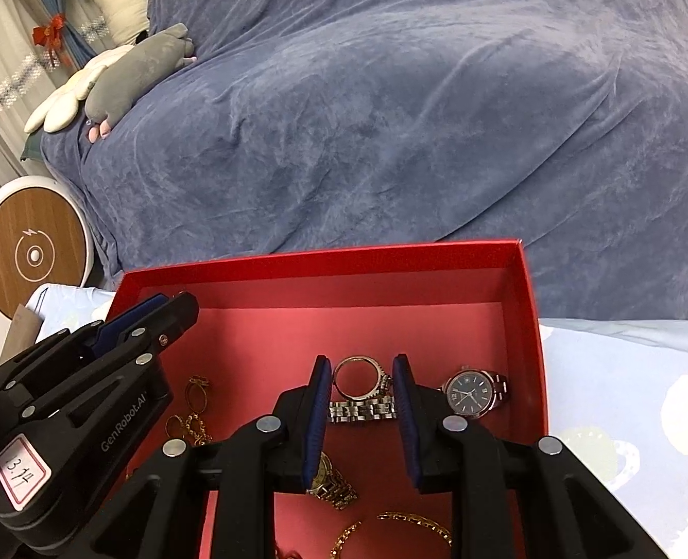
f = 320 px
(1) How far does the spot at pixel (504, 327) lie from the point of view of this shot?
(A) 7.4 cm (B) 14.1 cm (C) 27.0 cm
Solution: B
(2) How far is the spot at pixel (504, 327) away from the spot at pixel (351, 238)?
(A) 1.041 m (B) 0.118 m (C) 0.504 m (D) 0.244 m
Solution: C
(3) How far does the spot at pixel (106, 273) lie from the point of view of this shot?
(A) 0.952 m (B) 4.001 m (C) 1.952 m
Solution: A
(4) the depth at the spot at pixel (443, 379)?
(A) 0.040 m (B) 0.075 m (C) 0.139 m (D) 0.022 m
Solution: C
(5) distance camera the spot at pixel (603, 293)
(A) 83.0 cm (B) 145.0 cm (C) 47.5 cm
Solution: C
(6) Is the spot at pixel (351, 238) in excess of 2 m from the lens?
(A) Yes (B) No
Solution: B
